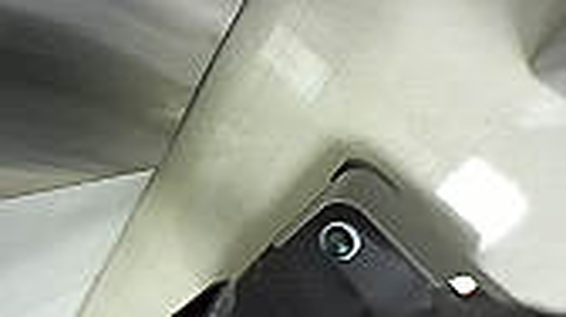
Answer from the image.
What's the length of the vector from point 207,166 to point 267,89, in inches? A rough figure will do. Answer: 11 in
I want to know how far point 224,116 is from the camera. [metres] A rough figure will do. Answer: 0.82 m
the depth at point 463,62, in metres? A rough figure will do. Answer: 0.58 m
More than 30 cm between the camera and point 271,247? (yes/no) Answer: yes
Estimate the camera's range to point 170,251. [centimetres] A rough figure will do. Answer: 96 cm
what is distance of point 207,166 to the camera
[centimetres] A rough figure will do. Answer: 86 cm
